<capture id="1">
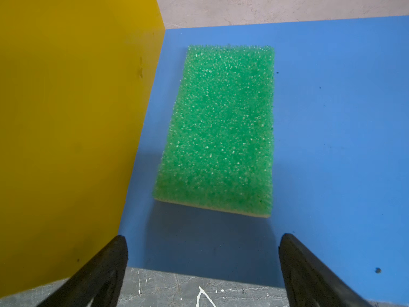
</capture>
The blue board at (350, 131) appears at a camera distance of twelve centimetres.
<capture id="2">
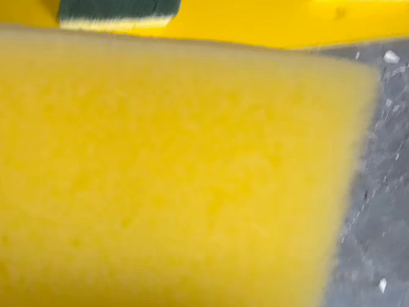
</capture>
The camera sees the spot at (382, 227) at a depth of thirty centimetres.
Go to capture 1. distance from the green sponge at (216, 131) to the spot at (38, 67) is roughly nine centimetres
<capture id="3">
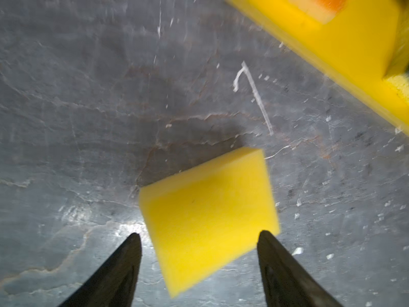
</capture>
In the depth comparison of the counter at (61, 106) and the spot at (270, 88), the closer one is the counter at (61, 106).
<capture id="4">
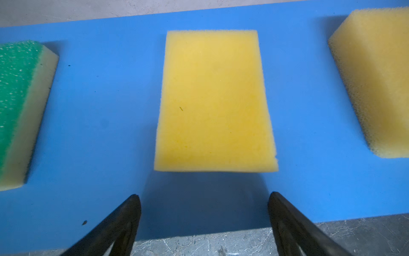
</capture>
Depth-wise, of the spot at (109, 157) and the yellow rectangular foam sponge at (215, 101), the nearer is the yellow rectangular foam sponge at (215, 101).
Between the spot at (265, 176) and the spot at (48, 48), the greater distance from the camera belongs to the spot at (48, 48).
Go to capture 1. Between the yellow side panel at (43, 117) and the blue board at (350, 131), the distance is seventeen centimetres.
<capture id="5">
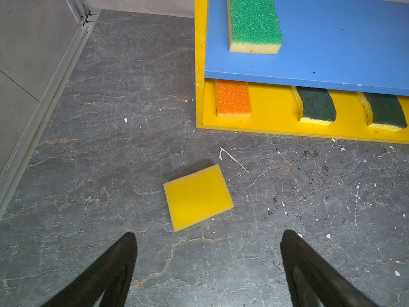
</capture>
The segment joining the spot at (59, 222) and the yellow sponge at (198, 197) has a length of twenty-three centimetres.
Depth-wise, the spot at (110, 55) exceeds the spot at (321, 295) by thirty-five centimetres.
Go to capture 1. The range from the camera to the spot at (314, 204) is eleven centimetres.
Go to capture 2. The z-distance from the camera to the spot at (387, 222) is thirty centimetres.
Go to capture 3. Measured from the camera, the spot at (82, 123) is twelve centimetres away.
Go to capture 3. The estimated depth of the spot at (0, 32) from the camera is ten centimetres.
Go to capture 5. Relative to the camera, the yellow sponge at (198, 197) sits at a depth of twenty-eight centimetres.
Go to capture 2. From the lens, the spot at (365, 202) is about twenty-nine centimetres away.
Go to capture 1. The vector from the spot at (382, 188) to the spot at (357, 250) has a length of four centimetres.
